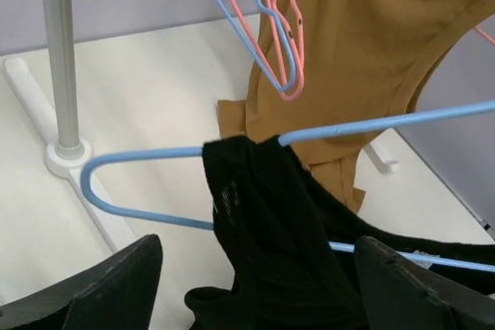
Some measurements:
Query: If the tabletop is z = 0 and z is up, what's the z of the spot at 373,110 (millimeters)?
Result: 131 millimetres
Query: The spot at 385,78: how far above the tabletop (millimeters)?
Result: 174 millimetres
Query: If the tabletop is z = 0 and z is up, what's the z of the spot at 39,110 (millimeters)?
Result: 16 millimetres
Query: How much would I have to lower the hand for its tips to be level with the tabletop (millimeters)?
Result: 359 millimetres
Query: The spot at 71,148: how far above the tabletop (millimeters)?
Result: 42 millimetres
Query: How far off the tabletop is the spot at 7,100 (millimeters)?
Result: 0 millimetres
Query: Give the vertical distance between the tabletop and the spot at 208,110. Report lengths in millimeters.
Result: 0 millimetres
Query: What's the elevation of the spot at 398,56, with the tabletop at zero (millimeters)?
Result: 209 millimetres
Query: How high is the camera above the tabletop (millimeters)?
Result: 489 millimetres
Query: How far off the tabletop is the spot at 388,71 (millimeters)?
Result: 184 millimetres
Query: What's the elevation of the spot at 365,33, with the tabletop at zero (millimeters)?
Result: 207 millimetres
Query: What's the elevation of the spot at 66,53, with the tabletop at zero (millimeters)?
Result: 193 millimetres
